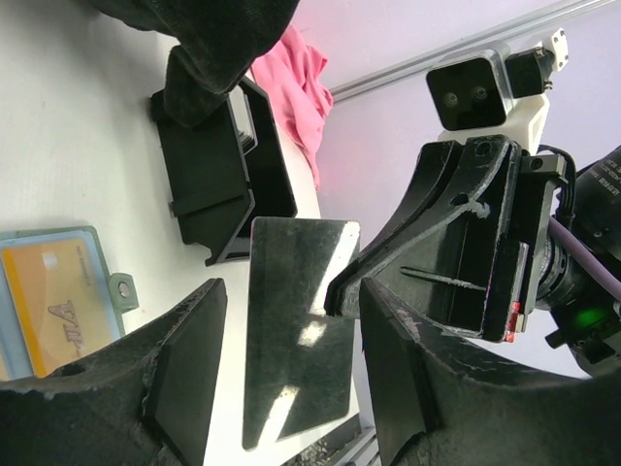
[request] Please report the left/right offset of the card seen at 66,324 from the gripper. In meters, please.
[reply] 0.13 left
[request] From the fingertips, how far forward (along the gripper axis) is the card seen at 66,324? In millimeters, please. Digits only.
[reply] 29
